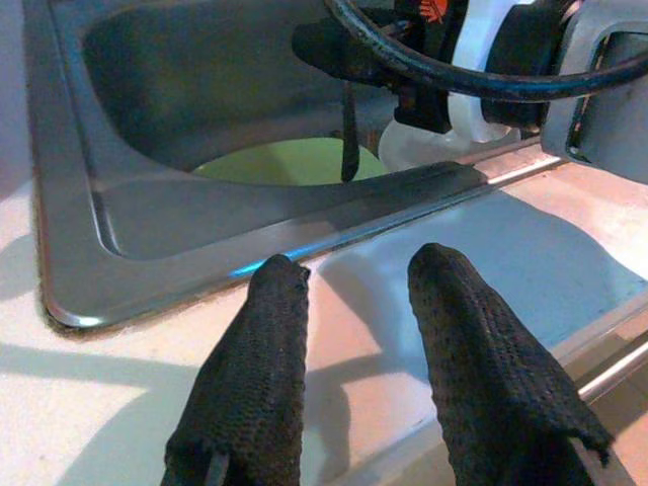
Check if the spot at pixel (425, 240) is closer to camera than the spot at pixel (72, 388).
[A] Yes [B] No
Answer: [B]
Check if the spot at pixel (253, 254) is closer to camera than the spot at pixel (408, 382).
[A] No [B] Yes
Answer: [A]
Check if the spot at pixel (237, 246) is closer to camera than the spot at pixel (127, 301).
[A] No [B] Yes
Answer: [A]
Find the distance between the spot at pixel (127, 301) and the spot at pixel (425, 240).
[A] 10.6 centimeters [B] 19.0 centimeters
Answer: [A]
